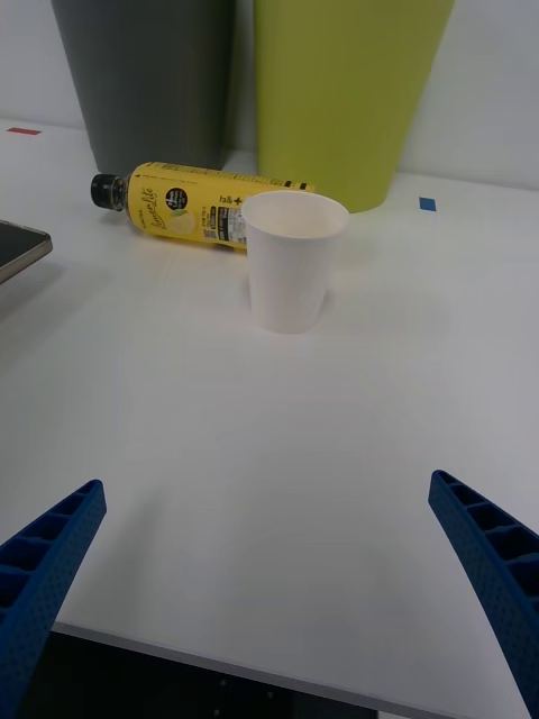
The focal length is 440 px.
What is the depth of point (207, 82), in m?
0.46
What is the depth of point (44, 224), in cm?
42.3
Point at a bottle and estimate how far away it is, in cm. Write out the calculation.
Location: (154, 198)
Edges: (194, 240), (204, 170)
Size in pixels = √((204 − 194)² + (240 − 170)²) = 71 px
Real size ≈ 6.0 cm
Distance = focal length × real size / size in pixels = 440 × 6.0 / 71 = 37.2 cm
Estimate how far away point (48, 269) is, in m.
0.37
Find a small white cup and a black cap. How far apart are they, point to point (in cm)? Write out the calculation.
Small white cup: at (291, 248), depth ≈ 26.8 cm
Black cap: at (101, 188), depth ≈ 40.1 cm
Offset in the image plane ≈ 19.0 cm
Depth offset = 40.1 − 26.8 = 13.3 cm
Distance = √(offset in the image plane² + depth offset²) = √(19.0² + 13.3²) = 23.2 cm
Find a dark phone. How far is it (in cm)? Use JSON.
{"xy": [17, 248], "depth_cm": 31.3}
